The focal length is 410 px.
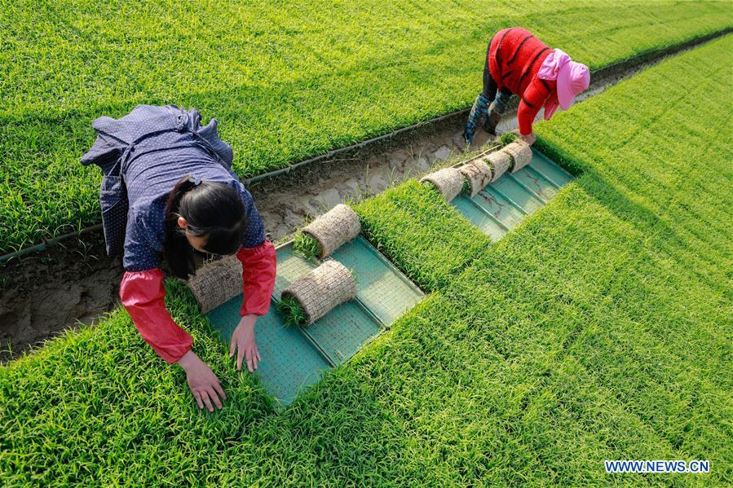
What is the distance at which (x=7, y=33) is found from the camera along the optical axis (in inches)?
150

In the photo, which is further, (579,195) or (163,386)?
(579,195)

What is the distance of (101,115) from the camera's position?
3.54 metres

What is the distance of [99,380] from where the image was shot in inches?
88.5

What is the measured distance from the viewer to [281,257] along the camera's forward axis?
3279mm

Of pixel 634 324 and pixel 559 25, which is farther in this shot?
pixel 559 25

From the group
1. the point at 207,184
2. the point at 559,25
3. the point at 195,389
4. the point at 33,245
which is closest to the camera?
the point at 207,184

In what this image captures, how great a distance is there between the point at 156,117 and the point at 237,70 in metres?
2.43

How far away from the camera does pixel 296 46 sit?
5.21 m

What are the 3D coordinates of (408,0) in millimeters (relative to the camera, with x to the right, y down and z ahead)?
(760, -4369, 7383)

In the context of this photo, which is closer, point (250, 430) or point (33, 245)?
point (250, 430)

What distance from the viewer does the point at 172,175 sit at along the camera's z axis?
6.83 feet

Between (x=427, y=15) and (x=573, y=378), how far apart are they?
6.46 metres

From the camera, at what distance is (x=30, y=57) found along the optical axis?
3727 mm

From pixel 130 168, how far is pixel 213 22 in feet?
12.0

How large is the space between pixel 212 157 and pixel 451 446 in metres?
2.30

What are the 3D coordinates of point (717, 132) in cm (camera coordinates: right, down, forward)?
(641, -204, 753)

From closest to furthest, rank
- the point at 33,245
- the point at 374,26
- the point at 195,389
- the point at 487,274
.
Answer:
1. the point at 195,389
2. the point at 33,245
3. the point at 487,274
4. the point at 374,26

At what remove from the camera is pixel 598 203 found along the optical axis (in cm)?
486

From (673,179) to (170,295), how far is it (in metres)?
6.49

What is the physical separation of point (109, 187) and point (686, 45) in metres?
15.5

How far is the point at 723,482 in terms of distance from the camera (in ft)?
9.80

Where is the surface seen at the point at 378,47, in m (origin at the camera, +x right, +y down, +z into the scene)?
(0.17, -2.80, 5.87)
